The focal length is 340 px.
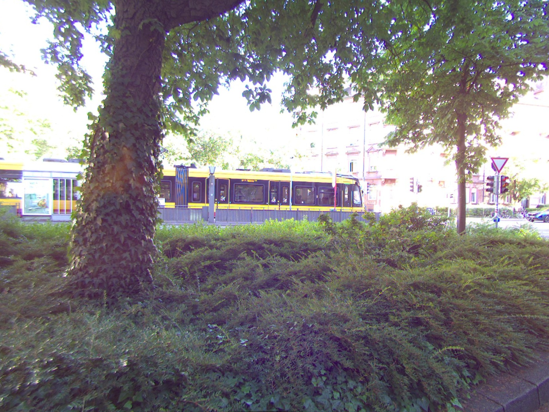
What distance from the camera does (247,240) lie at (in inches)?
212

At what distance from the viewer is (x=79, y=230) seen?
319 centimetres

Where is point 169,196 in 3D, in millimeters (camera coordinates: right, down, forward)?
(-6550, -556, 20943)

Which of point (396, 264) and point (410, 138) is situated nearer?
point (396, 264)

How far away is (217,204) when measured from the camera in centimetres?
2166

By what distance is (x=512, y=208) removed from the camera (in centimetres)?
4501

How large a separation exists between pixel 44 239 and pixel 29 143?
3608cm

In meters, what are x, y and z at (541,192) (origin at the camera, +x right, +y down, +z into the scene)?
(39.64, -1.94, 50.93)

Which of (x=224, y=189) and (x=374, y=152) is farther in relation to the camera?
(x=374, y=152)

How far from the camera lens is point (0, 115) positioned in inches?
1244

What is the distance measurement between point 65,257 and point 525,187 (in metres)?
52.6

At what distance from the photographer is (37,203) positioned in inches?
681

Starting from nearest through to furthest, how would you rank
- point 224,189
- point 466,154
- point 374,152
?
point 466,154
point 224,189
point 374,152

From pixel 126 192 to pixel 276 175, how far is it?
1946 cm

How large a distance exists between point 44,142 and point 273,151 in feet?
82.3

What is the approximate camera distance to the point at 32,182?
1717 cm

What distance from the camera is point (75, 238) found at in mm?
3193

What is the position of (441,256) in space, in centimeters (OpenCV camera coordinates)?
(275, 80, 562)

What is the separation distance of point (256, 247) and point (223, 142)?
29.9m

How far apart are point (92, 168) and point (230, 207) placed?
16.5 m

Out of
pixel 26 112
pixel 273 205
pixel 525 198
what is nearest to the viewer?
pixel 273 205

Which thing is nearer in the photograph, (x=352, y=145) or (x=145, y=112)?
(x=145, y=112)

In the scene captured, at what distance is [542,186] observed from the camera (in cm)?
4318
